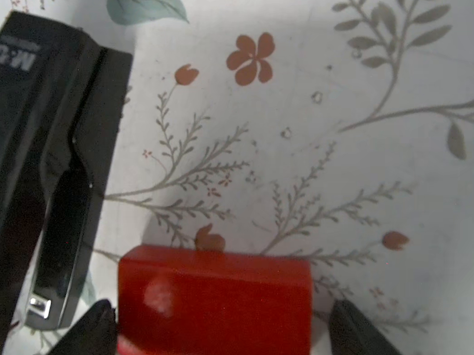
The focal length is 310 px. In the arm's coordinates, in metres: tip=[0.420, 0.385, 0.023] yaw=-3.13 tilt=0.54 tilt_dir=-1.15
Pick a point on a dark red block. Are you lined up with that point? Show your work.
Dark red block: at (213, 308)
Spot straight below the gripper: (227, 317)
Gap right in the picture ≈ -0.003 m
Gap up in the picture ≈ 0.005 m
Picture right, in the arm's axes = (cos(yaw), sin(yaw)) = (cos(-3.13), sin(-3.13)) = (-1.000, -0.012)
Picture up, in the arm's axes = (-sin(yaw), cos(yaw)) = (0.012, -1.000)
Move = gap right × picture right + gap up × picture up = -0.003 × (-1.000, -0.012) + 0.005 × (0.012, -1.000) = (0.003, -0.005) m
New position = tip + move = (0.420, 0.385) + (0.003, -0.005) = (0.423, 0.380) m
Length of the move = √(0.003² + (-0.005)²) = 0.006 m
Lined up (within 0.02 m)? 0.006 < 0.02, so yes
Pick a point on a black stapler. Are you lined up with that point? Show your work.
Black stapler: at (2, 206)
Spot straight below the gripper: (227, 317)
Gap right in the picture ≈ -0.051 m
Gap up in the picture ≈ 0.036 m
Picture right, in the arm's axes = (cos(yaw), sin(yaw)) = (cos(-3.13), sin(-3.13)) = (-1.000, -0.012)
Picture up, in the arm's axes = (-sin(yaw), cos(yaw)) = (0.012, -1.000)
Move = gap right × picture right + gap up × picture up = -0.051 × (-1.000, -0.012) + 0.036 × (0.012, -1.000) = (0.051, -0.035) m
New position = tip + move = (0.420, 0.385) + (0.051, -0.035) = (0.471, 0.350) m
Length of the move = √(0.051² + (-0.035)²) = 0.062 m
Lined up (within 0.02 m)? 0.062 ≥ 0.02, so no
